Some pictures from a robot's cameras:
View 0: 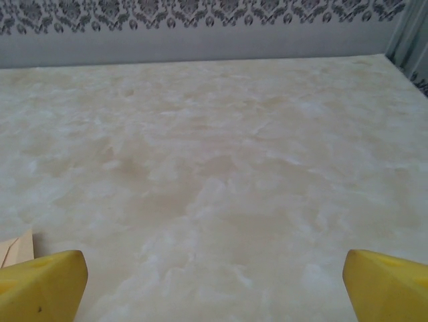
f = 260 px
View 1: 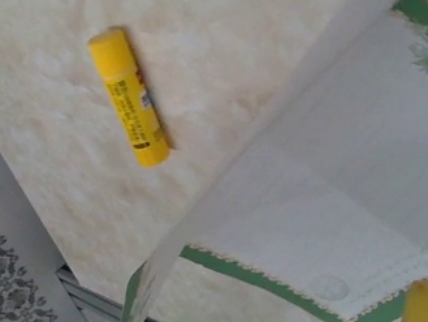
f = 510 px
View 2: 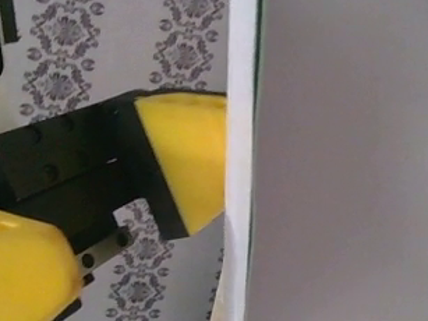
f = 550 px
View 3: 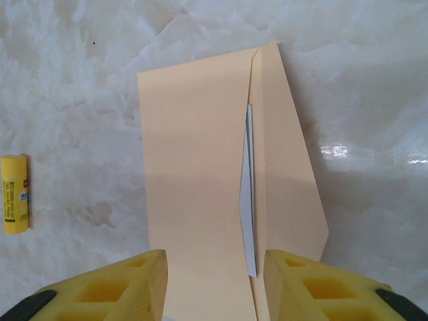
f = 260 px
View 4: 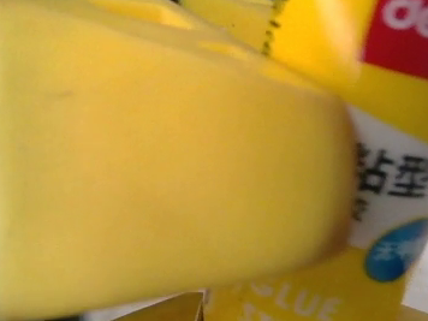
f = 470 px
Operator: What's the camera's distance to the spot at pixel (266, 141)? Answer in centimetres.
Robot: 4 cm
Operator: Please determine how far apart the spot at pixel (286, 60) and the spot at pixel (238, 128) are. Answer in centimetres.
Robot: 1 cm
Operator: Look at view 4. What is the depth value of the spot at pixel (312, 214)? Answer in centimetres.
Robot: 4 cm
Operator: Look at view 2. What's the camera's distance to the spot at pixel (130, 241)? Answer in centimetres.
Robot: 23 cm
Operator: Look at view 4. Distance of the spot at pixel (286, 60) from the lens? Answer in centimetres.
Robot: 5 cm
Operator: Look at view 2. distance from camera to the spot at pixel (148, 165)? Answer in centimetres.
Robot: 22 cm
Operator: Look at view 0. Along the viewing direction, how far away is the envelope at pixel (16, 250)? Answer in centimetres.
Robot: 20 cm
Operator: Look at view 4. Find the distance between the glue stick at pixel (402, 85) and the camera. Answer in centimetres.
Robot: 4 cm
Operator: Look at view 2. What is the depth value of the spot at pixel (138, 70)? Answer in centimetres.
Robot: 63 cm
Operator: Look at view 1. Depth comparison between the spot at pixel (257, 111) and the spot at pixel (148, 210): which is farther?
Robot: the spot at pixel (148, 210)
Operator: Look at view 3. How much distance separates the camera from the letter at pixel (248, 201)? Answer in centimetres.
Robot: 19 cm
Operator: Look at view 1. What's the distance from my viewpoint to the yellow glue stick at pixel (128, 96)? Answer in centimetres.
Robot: 33 cm
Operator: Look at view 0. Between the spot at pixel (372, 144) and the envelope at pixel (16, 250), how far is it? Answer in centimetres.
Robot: 33 cm
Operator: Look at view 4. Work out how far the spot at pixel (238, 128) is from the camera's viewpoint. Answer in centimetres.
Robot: 4 cm
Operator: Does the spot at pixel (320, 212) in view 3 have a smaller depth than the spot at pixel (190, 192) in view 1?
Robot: yes
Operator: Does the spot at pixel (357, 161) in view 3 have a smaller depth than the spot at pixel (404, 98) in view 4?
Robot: no
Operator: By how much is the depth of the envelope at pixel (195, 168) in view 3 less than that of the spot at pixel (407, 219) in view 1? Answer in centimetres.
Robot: 6 cm
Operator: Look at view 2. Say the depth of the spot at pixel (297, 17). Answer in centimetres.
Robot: 10 cm
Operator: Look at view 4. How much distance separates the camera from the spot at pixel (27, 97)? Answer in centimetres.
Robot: 4 cm
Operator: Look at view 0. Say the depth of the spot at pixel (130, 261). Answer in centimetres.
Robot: 19 cm
